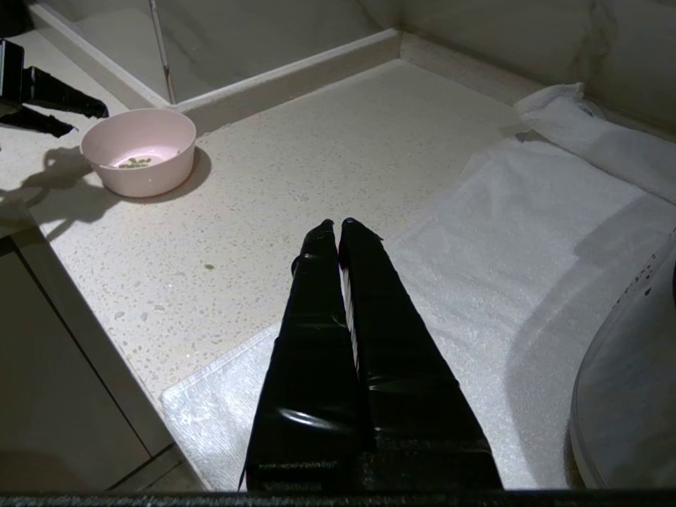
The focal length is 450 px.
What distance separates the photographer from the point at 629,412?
223 millimetres

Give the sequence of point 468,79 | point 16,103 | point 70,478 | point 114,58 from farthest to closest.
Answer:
point 70,478 > point 468,79 > point 114,58 > point 16,103

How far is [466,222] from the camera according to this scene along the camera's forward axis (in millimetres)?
455

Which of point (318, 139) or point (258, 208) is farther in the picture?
point (318, 139)

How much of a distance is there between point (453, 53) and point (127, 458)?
3.150 feet

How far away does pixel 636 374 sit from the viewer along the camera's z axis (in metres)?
0.22

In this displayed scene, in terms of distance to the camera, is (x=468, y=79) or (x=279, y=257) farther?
(x=468, y=79)

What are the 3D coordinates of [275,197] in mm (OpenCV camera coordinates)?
(-67, -58, 478)

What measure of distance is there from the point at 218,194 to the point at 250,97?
0.567 feet

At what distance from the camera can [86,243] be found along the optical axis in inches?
16.46

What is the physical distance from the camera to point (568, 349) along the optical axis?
0.36 metres

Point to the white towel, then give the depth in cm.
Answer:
(488,232), 44.6 cm

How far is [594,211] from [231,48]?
437 mm

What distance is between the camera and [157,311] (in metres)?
0.37

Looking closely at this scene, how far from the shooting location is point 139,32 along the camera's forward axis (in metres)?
0.49

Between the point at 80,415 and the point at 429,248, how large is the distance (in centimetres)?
66.0

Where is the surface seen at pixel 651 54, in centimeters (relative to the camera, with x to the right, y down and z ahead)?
(34.1, -21.8, 52.2)

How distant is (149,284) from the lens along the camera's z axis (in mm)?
388
